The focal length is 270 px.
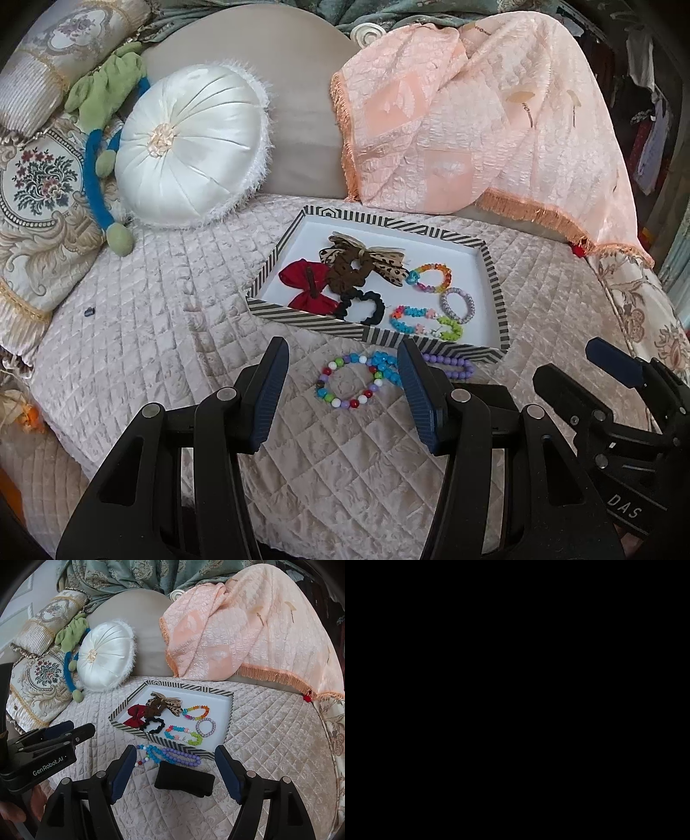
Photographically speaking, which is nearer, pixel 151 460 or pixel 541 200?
pixel 151 460

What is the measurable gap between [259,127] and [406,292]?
1.327ft

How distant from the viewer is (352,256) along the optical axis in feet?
1.259

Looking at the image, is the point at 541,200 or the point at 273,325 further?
the point at 541,200

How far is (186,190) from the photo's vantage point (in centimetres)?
40.9

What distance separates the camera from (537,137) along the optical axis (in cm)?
39.1

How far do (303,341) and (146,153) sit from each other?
49.0 centimetres

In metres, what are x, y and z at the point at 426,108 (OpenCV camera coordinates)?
(0.168, -0.345, 0.425)

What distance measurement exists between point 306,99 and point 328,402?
55.6 cm

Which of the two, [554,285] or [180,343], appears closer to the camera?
[180,343]

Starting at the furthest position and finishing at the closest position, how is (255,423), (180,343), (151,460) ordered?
1. (180,343)
2. (255,423)
3. (151,460)

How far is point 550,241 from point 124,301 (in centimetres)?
92.7

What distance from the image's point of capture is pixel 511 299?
37.8cm

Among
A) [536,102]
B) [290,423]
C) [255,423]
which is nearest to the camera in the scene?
[255,423]

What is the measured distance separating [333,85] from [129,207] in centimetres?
50.6

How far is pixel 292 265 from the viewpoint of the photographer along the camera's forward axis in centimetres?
37.8

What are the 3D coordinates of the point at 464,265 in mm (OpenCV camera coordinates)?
(210, -30, 421)

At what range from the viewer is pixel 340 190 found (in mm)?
579

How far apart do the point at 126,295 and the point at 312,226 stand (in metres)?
0.354

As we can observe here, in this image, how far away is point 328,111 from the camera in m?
0.476

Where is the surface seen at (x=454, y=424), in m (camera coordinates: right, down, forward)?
(0.035, 0.044, 0.068)

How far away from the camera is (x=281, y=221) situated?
0.490 meters

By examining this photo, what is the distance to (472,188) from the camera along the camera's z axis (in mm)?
473
